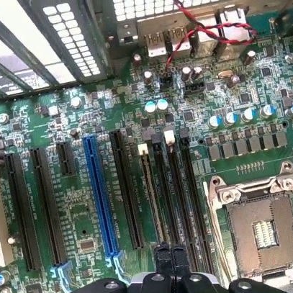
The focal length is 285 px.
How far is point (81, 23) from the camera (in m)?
0.14
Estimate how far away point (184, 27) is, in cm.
20.3
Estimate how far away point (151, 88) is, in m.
0.22
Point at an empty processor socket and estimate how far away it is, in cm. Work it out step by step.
Location: (263, 234)
Opposite edges: (257, 198), (272, 273)
Span in pixels = √((272 - 257)² + (273 - 198)²) = 76 px
True span ≈ 5.7 cm
Depth = focal length × true span / span in pixels = 285 × 5.7 / 76 = 21.4 cm
